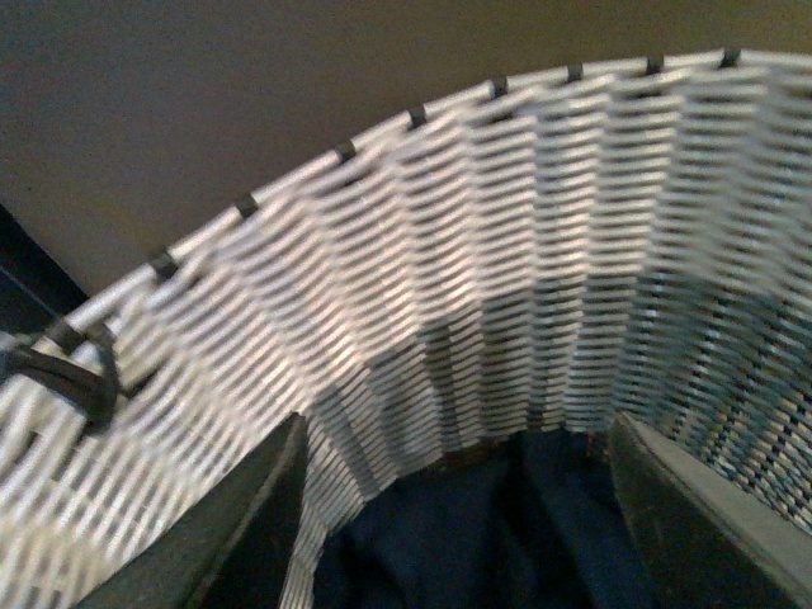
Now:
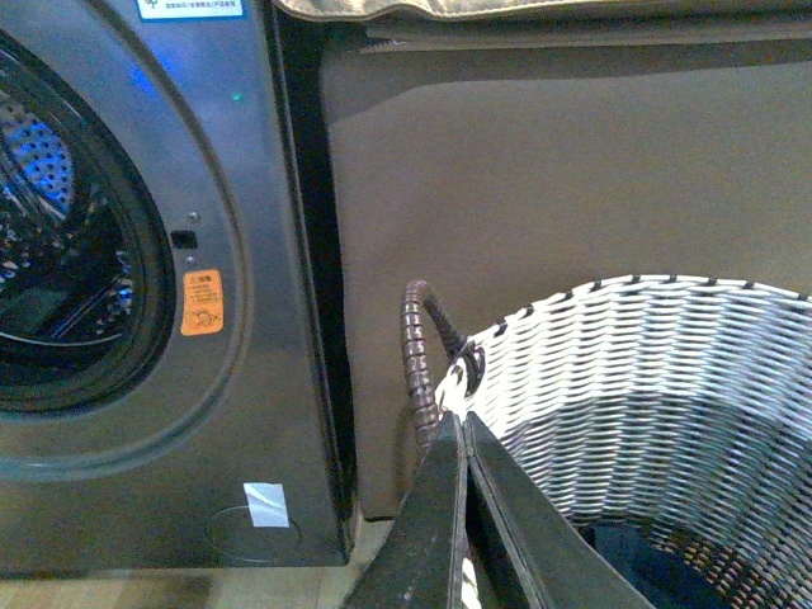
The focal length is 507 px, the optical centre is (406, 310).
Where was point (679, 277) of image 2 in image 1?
[586, 70]
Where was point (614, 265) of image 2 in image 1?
[454, 70]
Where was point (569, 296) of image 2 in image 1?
[348, 154]
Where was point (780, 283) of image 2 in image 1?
[791, 45]
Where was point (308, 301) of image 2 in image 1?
out of view
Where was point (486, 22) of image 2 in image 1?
out of view
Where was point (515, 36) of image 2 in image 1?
out of view
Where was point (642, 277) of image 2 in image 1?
[512, 84]
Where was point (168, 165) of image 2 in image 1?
out of view
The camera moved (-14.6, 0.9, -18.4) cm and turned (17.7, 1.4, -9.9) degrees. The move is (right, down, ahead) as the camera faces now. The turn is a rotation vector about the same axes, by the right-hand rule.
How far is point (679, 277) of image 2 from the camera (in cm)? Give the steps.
Match in image 1: (586, 70)
Lens distortion: small
Without the rotation = (586, 70) rotated by (-17.7, -1.4, 9.9) degrees = (581, 272)
Disparity in x = 581 - 679 = -98 px
Pixels from centre = 581 - 406 = 175 px
Depth = (focal length * move right - pixels from centre * move ahead) / disparity = (507 * (-14.6) - 175 * (-18.4)) / (-98) = (-7402.2 - (-3220)) / (-98) = -4182.2 / (-98) = 42.7 cm
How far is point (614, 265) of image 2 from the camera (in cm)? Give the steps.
Match in image 1: (454, 70)
Lens distortion: small
Without the rotation = (454, 70) rotated by (-17.7, -1.4, 9.9) degrees = (462, 251)
Disparity in x = 462 - 614 = -152 px
Pixels from centre = 462 - 406 = 56 px
Depth = (focal length * move right - pixels from centre * move ahead) / disparity = (507 * (-14.6) - 56 * (-18.4)) / (-152) = (-7402.2 - (-1030.4)) / (-152) = -6371.8 / (-152) = 41.9 cm
